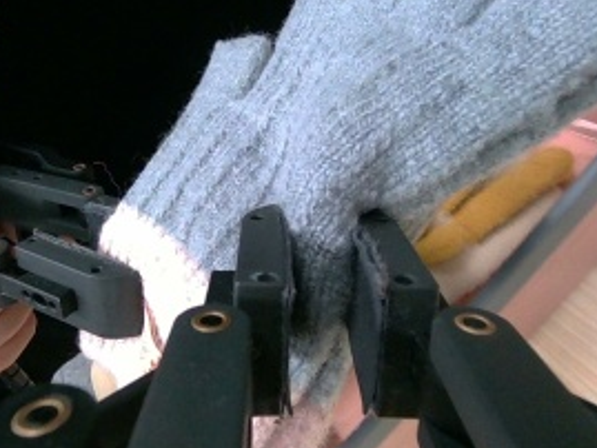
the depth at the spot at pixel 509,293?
That's 0.169 m.

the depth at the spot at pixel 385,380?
That's 0.077 m.

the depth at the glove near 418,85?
That's 0.094 m.

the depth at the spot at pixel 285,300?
That's 0.073 m.

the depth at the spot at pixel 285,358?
That's 0.076 m.

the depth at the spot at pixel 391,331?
That's 0.075 m.

